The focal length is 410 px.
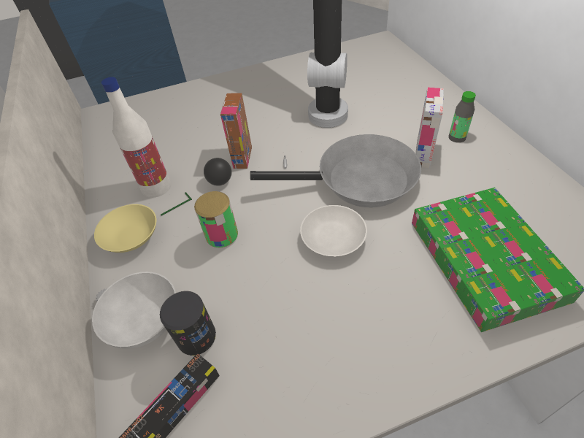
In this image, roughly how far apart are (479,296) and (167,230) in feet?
2.207

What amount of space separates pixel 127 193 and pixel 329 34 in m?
0.639

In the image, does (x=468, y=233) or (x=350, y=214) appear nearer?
(x=468, y=233)

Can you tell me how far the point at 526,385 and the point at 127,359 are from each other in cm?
131.5

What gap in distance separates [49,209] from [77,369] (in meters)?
0.308

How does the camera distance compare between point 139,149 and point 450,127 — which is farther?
point 450,127

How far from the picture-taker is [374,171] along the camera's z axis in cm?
103.7

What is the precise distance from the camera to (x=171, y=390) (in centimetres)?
68.1

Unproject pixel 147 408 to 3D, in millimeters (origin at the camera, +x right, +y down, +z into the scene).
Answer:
(-232, 304, 665)

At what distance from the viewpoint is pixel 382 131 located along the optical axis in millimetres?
1146

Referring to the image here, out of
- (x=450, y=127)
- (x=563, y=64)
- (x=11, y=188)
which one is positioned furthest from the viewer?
(x=450, y=127)

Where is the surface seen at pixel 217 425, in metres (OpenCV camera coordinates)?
(-0.121, 0.337, 0.676)

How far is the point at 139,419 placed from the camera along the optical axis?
2.149 ft

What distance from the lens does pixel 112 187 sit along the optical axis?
3.524ft

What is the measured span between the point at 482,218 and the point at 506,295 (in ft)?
0.593

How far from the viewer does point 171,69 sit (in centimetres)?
191.3

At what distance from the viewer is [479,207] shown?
874 millimetres

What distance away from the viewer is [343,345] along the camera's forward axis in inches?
29.49

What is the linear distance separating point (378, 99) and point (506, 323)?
0.751m

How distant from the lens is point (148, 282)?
0.837 meters

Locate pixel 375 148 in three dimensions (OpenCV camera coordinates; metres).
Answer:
(0.217, -0.183, 1.075)

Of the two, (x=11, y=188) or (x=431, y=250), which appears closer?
(x=11, y=188)

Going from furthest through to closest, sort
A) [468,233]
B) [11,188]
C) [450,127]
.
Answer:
[450,127] > [468,233] > [11,188]
